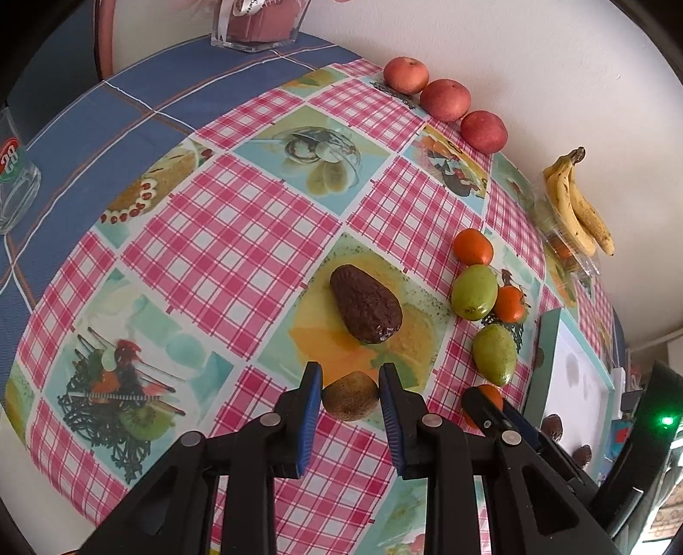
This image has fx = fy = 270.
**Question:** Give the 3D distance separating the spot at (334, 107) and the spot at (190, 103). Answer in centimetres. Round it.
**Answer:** 17 centimetres

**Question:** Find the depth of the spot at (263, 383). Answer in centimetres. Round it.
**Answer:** 15 centimetres

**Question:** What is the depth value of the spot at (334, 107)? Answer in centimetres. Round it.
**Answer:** 27 centimetres

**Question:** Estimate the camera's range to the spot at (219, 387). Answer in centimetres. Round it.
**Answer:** 14 centimetres

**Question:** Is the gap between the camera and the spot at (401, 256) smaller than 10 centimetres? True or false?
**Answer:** False

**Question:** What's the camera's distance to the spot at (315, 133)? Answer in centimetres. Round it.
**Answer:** 24 centimetres

